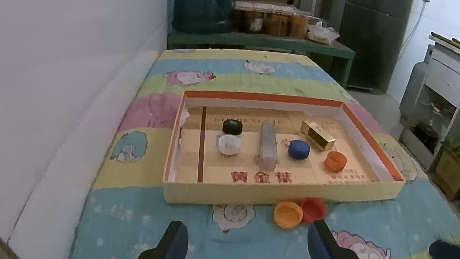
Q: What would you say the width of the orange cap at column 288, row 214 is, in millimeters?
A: about 31 mm
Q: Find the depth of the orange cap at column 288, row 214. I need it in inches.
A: about 10.7 in
